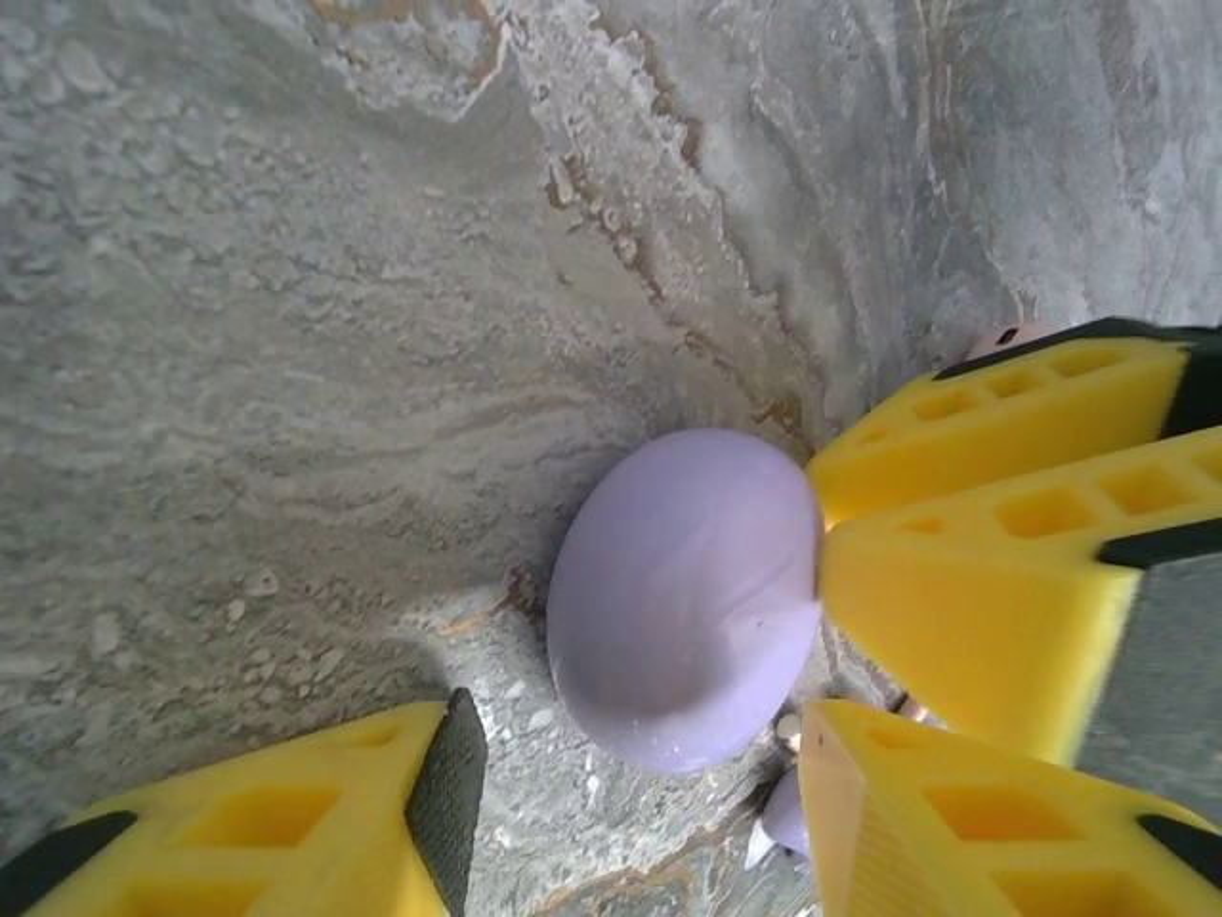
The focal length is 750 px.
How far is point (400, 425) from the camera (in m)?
0.084
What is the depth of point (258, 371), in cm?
7.2
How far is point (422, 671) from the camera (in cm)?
9.2
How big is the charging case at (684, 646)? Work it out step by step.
True size: about 4.7 cm
Endpoints: (684, 430), (684, 772)
Apparent size = 772 - 430 = 342 px
